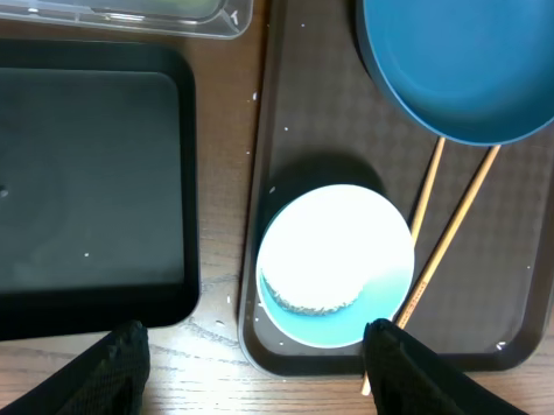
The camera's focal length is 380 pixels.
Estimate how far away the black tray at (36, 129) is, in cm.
25.4
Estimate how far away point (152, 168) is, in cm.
28.0
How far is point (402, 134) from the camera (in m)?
0.32
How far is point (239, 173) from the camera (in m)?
0.30
